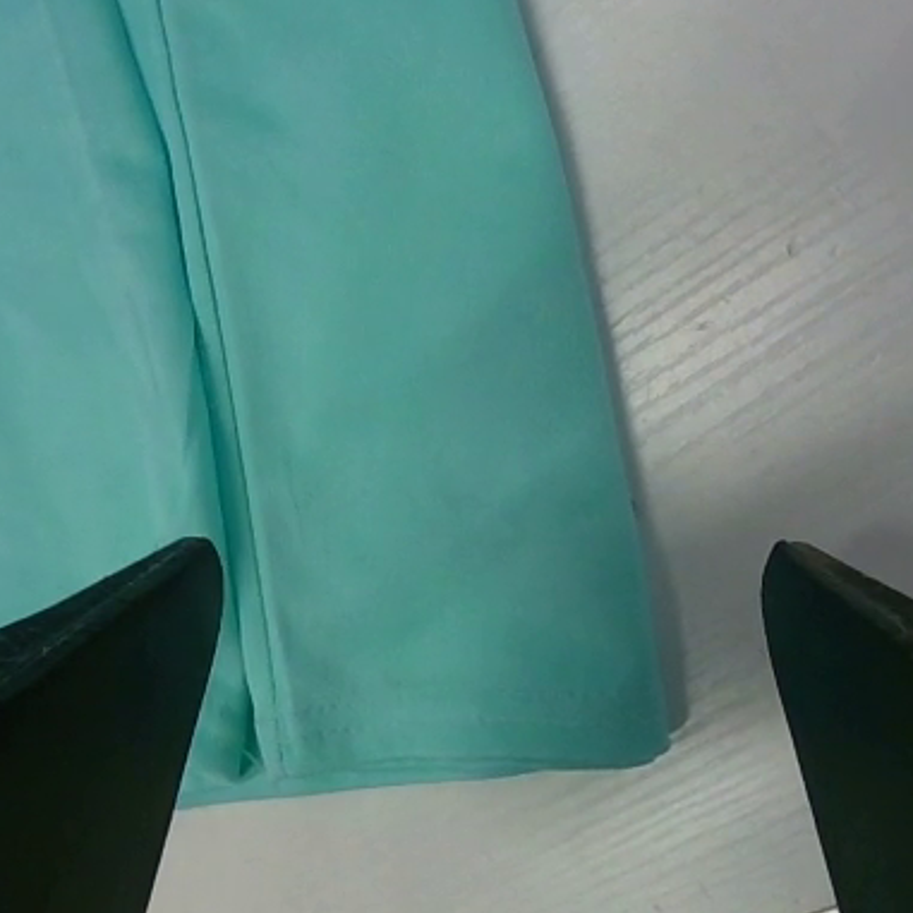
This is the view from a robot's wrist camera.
Q: In this wrist-cam shot, is the green cloth seen at <214, 250> on the left or the right side of the fingers?
A: Left
Q: How much reach is still needed along the approach axis to get level with the green cloth seen at <214, 250> in inches?
A: ~4.3 inches
